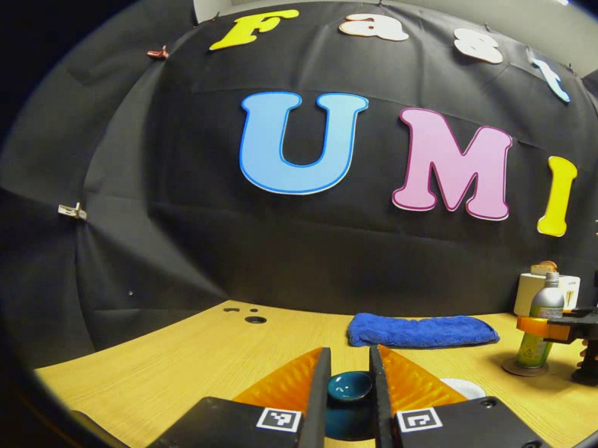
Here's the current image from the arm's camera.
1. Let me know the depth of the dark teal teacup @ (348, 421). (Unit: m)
~0.076 metres
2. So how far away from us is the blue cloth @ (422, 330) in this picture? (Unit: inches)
~17.6 inches
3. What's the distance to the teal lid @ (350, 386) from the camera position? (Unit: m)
~0.099 metres
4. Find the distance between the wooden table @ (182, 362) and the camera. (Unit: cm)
~29.3 centimetres
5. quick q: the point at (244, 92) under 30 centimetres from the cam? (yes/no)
no
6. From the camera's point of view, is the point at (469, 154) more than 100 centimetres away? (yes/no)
no
